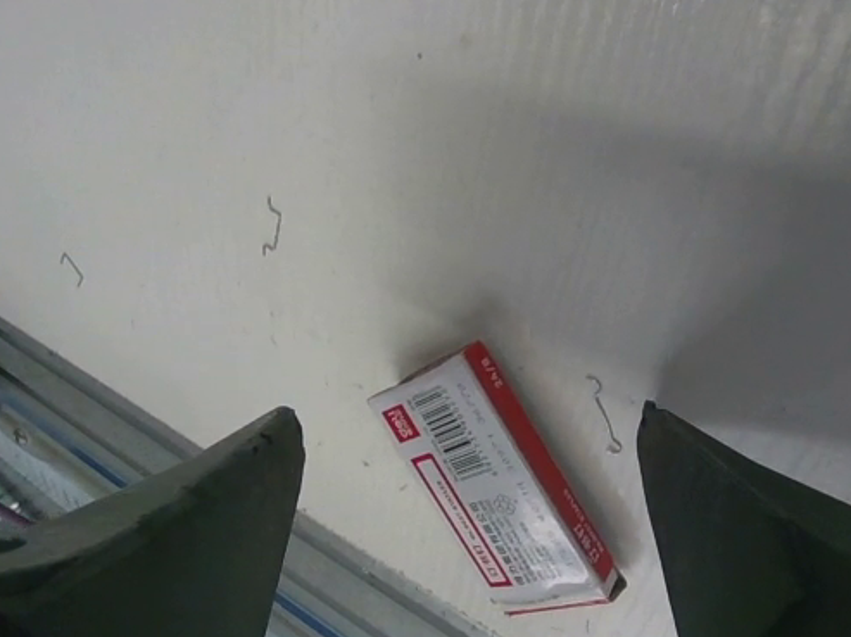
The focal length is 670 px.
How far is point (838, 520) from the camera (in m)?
0.083
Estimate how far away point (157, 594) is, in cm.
8.1
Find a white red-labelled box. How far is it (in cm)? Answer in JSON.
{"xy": [458, 422], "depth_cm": 16.9}
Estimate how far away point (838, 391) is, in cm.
12.9
